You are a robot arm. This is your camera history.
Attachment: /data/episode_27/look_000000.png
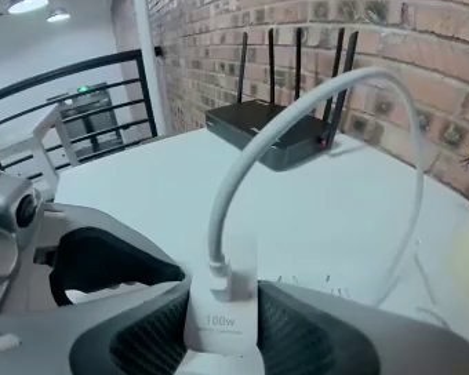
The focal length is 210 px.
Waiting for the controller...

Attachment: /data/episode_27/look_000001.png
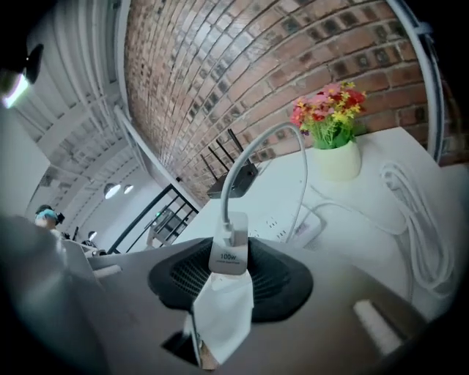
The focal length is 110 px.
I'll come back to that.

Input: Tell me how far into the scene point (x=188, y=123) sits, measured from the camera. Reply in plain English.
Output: Roughly 63.4 centimetres.
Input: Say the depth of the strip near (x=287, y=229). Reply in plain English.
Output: The depth is 17.1 centimetres.
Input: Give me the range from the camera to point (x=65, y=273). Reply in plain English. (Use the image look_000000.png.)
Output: Approximately 11.4 centimetres.
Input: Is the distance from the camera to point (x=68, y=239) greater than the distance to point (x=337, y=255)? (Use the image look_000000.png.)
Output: No.
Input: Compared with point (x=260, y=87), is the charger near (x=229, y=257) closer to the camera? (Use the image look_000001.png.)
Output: Yes.
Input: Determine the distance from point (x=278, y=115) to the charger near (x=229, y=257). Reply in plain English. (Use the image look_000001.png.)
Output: ~43.4 centimetres
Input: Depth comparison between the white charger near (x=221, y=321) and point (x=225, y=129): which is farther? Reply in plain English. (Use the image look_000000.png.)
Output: Point (x=225, y=129), by depth.
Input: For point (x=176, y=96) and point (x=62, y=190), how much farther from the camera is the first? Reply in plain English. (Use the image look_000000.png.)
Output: Point (x=176, y=96) is farther by 109.3 centimetres.
